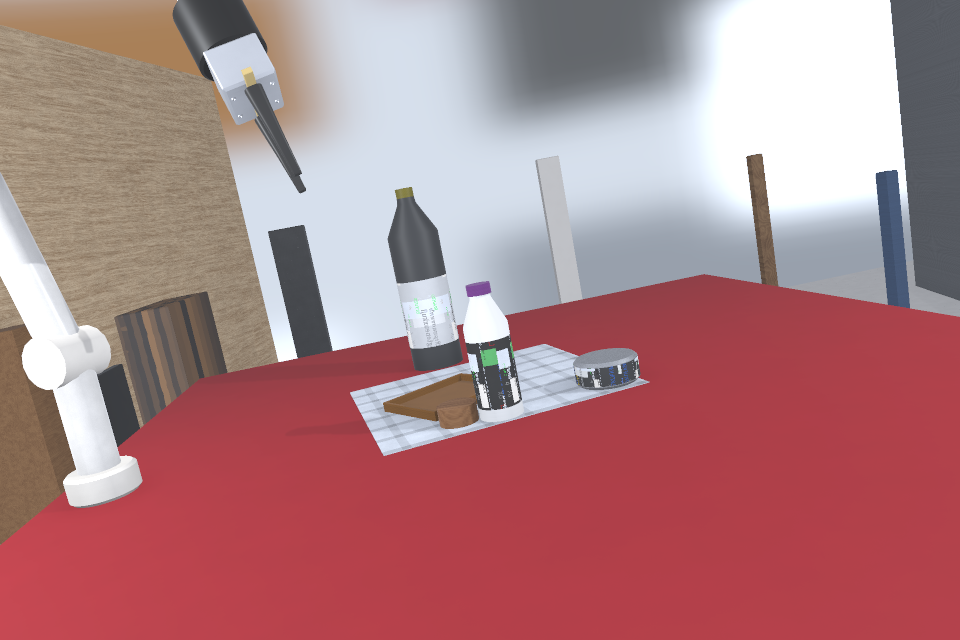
Given 20 cm, is the spot at <577, 621> nearer the camera than that? (Y/N)
N

Given 50 cm, is the bottle at <423, 286> nearer the camera than that? (Y/N)
N

Given 50 cm, is the can at <606, 369> nearer the camera than that? (Y/N)
N

Given 300 cm, is the spot at <898, 43> nearer the camera than that? (Y/N)
N

